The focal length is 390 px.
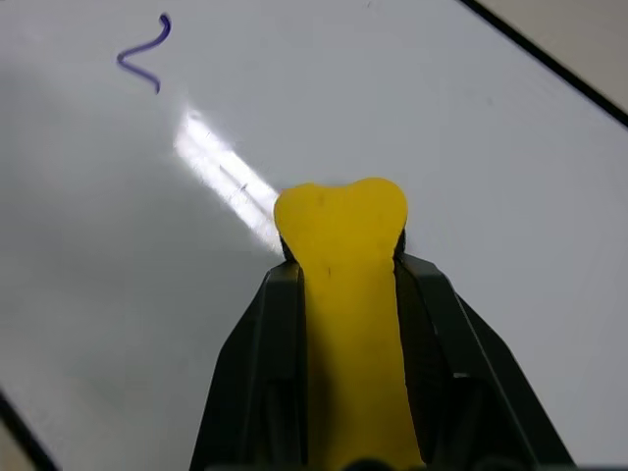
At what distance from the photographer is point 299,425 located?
65 mm

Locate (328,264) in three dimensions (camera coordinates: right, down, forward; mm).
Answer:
(5, 7, 96)

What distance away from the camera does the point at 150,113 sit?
0.419 feet

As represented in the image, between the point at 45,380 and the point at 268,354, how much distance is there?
2.95 inches

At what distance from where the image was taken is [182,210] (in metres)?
0.120

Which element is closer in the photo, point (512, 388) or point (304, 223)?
point (512, 388)

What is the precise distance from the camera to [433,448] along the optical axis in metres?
0.069

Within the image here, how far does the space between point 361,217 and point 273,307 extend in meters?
0.039

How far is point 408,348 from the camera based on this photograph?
83mm

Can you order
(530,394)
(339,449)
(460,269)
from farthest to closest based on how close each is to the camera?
(460,269) → (339,449) → (530,394)

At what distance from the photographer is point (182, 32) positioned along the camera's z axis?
0.136 m

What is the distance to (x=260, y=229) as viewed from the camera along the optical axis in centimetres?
12.0

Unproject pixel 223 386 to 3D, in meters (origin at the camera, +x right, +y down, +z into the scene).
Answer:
(-0.014, 0.025, 0.063)

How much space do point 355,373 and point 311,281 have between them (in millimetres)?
24

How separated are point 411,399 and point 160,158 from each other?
101 mm

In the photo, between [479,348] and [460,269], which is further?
[460,269]

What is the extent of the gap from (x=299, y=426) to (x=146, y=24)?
14.1 centimetres

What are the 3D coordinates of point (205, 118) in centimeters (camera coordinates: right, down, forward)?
(-3.4, -3.9, 12.8)

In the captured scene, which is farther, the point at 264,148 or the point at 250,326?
the point at 264,148

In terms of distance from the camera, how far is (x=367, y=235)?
0.099 metres

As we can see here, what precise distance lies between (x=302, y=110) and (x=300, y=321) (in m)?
0.081

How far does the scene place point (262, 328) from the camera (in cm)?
6.9

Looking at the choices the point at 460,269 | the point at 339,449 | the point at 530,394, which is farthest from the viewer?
the point at 460,269
